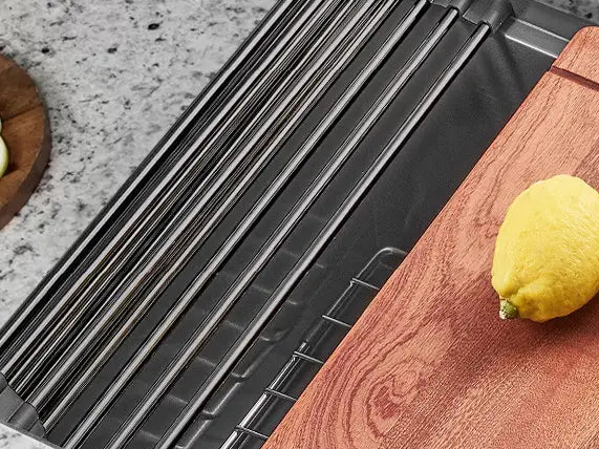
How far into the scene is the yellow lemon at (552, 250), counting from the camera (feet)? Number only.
4.4
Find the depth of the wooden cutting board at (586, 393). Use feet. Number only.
4.5
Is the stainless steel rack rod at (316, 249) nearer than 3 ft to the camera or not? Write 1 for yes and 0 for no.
0
